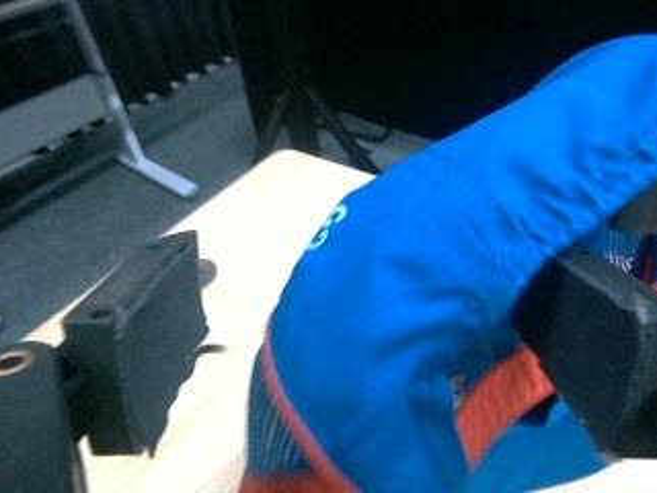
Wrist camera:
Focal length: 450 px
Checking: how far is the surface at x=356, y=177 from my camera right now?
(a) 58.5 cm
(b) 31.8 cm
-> a
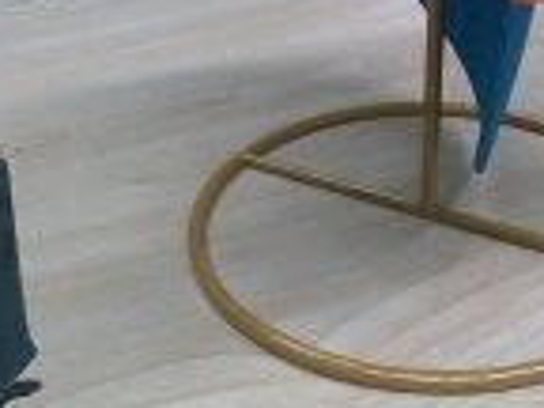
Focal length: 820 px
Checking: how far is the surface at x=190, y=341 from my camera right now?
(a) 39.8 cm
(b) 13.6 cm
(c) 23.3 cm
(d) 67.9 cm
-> c
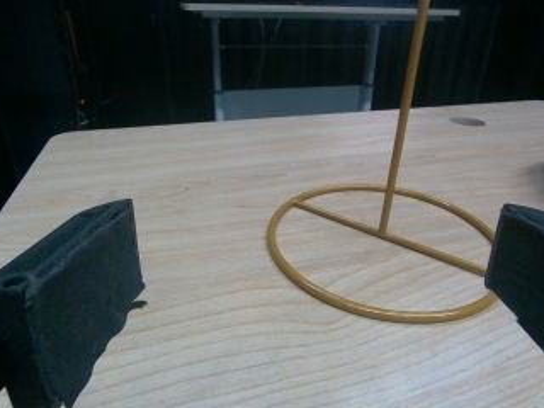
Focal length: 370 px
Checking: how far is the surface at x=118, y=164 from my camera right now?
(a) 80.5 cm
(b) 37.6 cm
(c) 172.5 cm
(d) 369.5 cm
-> b
